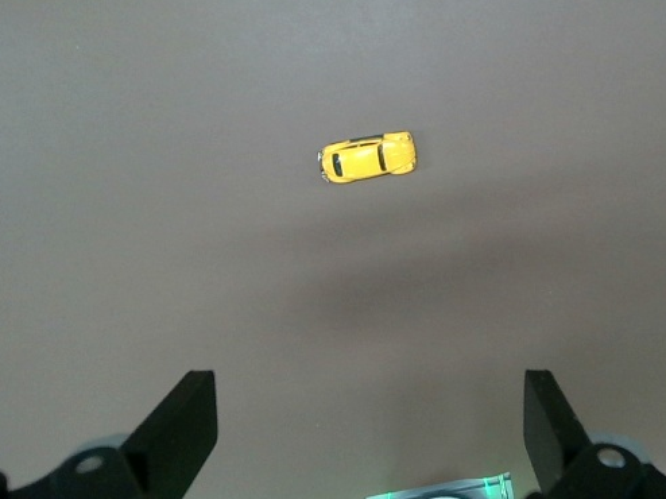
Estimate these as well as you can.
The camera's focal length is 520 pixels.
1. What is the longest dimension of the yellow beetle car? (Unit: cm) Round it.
about 11 cm
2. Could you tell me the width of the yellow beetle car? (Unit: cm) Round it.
about 5 cm
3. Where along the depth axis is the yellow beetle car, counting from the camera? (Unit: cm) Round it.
about 58 cm
